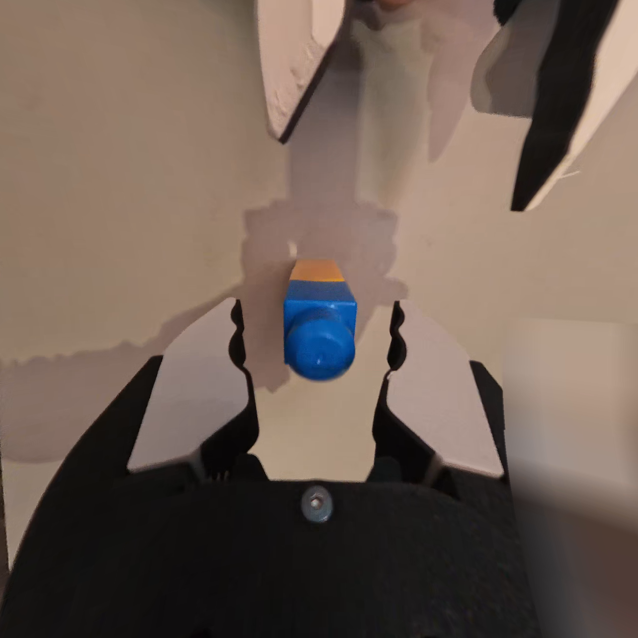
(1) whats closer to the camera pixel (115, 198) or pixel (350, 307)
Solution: pixel (350, 307)
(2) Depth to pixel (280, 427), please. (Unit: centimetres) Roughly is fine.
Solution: 27
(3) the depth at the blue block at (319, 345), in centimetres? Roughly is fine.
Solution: 10
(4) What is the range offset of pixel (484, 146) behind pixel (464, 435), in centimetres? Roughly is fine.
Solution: 13
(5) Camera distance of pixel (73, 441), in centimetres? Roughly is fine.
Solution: 27
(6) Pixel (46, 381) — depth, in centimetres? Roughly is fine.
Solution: 25
